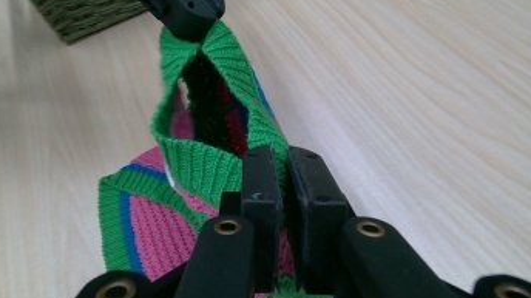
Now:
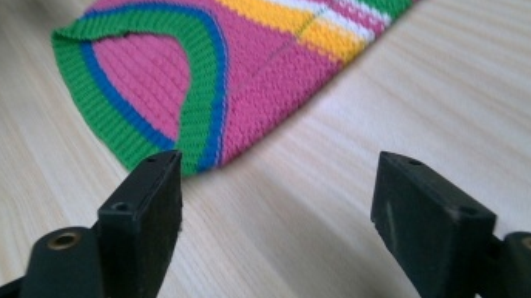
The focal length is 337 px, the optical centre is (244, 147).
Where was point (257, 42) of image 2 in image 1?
hidden
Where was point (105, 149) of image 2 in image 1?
hidden
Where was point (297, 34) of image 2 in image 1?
hidden
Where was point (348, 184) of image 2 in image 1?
out of view
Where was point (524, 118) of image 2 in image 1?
out of view
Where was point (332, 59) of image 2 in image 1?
hidden
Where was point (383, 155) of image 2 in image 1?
on the gripper
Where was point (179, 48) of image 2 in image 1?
hidden
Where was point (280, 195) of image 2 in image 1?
out of view
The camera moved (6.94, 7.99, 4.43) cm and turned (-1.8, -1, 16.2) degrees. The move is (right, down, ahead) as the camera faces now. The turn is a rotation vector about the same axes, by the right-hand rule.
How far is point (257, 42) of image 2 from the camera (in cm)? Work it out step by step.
Same point in image 1: hidden, so can't triangulate
Depth by eye ≈ 16.5 cm
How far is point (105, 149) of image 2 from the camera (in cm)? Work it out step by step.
Same point in image 1: hidden, so can't triangulate
Depth by eye ≈ 17.4 cm
